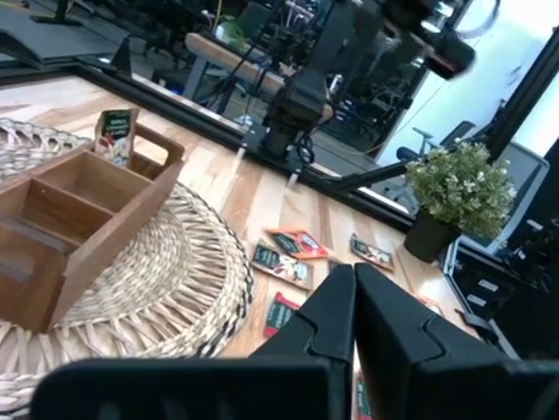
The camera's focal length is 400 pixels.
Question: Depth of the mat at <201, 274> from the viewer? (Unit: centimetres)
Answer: 38.4 cm

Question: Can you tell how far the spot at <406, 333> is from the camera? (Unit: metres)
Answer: 0.065 m

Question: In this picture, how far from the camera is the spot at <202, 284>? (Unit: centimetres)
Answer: 37.2 cm

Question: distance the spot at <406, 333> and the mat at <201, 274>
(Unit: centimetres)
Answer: 33.5 cm

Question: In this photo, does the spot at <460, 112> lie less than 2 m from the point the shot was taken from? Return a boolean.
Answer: False

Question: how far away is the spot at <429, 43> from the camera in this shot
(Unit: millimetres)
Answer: 412 mm

